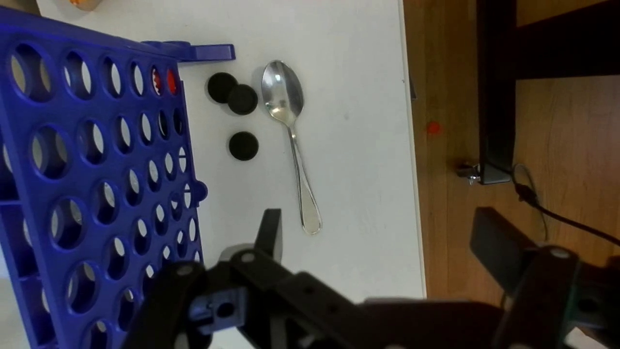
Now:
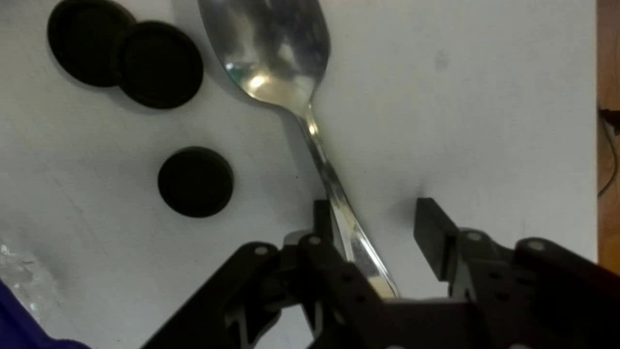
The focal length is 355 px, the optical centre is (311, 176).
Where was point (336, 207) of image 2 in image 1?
[297, 167]
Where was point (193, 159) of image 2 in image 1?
[245, 135]
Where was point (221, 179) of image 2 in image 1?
[253, 146]
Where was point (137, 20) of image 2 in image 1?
[238, 83]
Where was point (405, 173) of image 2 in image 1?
[328, 158]
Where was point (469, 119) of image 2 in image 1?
[355, 141]
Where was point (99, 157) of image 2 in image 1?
[209, 129]
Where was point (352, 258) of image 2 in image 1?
[301, 192]
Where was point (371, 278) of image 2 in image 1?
[308, 204]
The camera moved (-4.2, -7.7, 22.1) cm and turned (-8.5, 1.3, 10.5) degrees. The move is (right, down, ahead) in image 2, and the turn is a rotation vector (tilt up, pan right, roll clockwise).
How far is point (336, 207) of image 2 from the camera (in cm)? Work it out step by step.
In image 1: (297, 167)
Lens distortion: small
Corrected for the turn = (297, 167) rotated by (8.5, -1.3, -10.5) degrees = (282, 117)
Parallax in y = 117 - 207 = -90 px
Pixels from centre = 117 - 176 = -59 px
Depth = (focal length * move down - pixels from centre * move ahead) / parallax = (355 * (-7.7) - (-59) * 22.1) / (-90) = (-2733.5 - (-1303.9)) / (-90) = -1429.6 / (-90) = 15.9 cm
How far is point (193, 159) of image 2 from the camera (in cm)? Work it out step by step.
In image 1: (245, 135)
Lens distortion: small
Corrected for the turn = (245, 135) rotated by (8.5, -1.3, -10.5) degrees = (223, 94)
Parallax in y = 94 - 159 = -65 px
Pixels from centre = 94 - 176 = -82 px
Depth = (focal length * move down - pixels from centre * move ahead) / parallax = (355 * (-7.7) - (-82) * 22.1) / (-65) = (-2733.5 - (-1812.2)) / (-65) = -921.3 / (-65) = 14.2 cm
